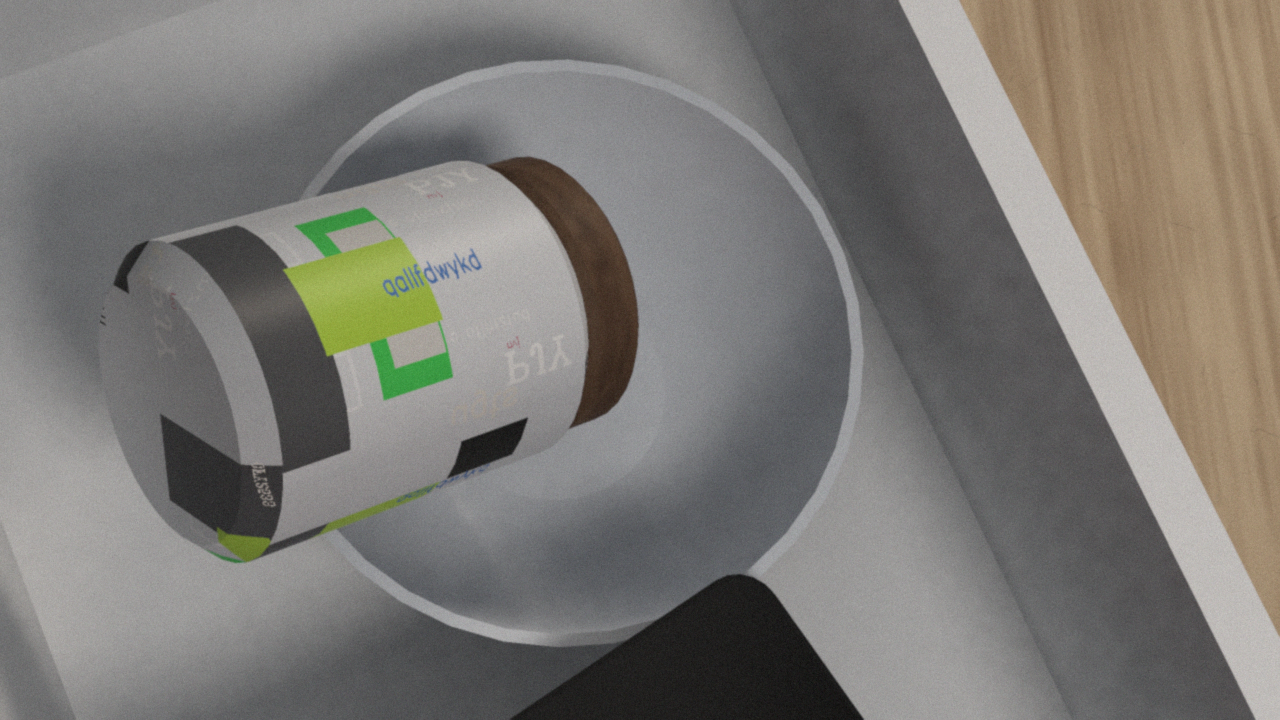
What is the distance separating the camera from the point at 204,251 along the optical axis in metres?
0.428

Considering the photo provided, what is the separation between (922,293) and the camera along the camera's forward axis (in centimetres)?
52.7

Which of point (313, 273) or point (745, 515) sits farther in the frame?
point (745, 515)

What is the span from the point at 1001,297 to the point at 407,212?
13.6 centimetres

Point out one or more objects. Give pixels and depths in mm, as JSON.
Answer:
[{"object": "jar", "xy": [363, 348], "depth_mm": 429}]

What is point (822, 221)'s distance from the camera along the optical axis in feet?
1.696

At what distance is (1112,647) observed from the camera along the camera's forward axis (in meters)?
0.495

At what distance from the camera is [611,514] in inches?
21.38

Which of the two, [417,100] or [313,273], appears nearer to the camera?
[313,273]

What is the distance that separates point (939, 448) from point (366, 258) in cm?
19.0

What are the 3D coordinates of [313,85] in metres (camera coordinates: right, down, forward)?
(-0.090, -0.075, 0.571)

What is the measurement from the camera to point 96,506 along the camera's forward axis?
1.764ft

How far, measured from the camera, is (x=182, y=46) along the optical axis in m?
0.571

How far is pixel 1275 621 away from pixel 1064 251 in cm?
16.2

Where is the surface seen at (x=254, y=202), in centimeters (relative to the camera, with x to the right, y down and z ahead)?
(-10.4, -4.2, 56.2)

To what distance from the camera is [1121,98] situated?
594mm

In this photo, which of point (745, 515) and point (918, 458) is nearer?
point (745, 515)

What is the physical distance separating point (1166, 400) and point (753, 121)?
0.450ft
